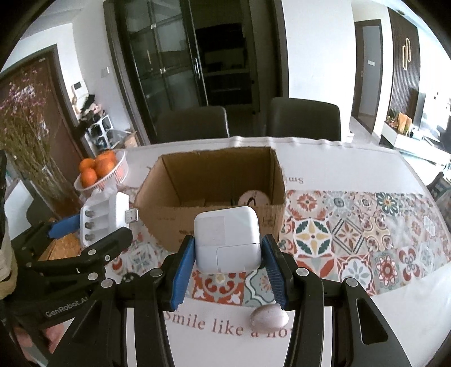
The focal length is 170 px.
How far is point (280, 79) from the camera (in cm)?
116.4
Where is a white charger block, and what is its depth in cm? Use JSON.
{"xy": [226, 235], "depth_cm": 10.6}
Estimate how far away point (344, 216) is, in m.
0.349
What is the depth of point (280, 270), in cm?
7.7
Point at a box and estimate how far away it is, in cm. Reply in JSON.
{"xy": [185, 185], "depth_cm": 39.7}
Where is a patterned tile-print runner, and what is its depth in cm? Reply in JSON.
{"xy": [342, 235], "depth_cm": 31.8}
